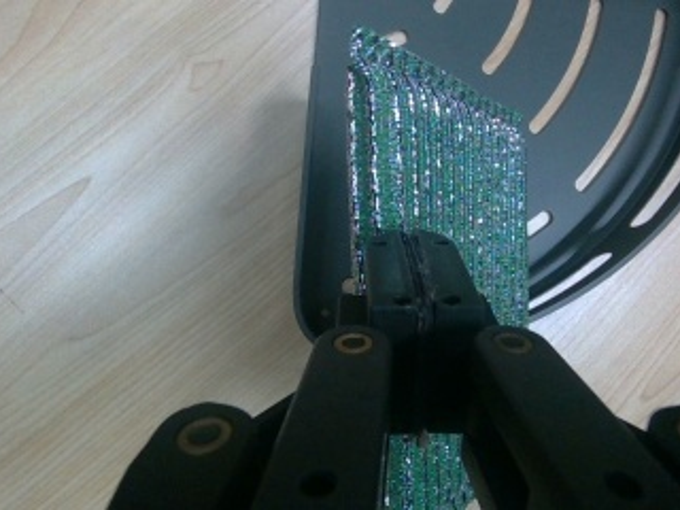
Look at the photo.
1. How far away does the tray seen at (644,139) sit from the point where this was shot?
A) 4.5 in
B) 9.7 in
B
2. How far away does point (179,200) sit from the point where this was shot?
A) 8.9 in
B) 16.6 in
A
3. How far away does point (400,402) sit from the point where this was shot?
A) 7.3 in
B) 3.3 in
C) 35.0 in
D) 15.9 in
B
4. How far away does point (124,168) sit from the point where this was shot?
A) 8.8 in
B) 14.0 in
A
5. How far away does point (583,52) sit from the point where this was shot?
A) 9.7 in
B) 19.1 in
A
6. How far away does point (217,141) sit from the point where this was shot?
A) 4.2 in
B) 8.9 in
B
